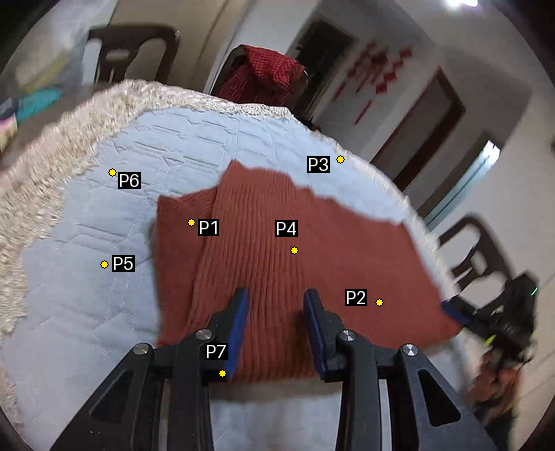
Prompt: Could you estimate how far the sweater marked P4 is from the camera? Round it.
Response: Roughly 16 centimeters.

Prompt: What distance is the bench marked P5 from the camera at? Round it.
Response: Roughly 10 centimeters.

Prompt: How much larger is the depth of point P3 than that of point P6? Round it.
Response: Roughly 29 centimeters.

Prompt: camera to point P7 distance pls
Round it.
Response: Roughly 6 centimeters.

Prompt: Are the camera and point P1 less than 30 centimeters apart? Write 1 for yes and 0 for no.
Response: 1

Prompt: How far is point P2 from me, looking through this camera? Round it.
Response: Roughly 17 centimeters.

